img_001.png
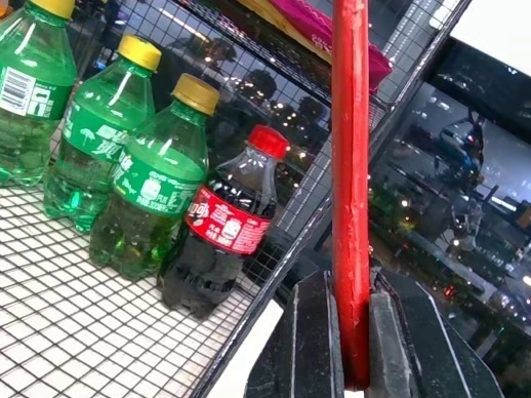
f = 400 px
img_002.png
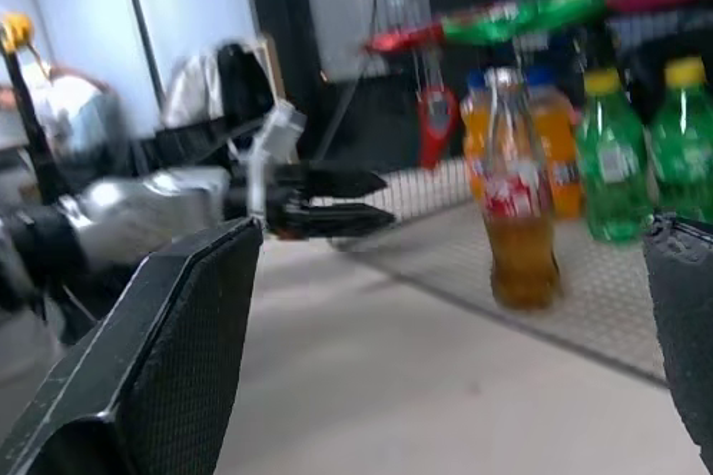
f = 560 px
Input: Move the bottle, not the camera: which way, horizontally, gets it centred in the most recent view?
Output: left
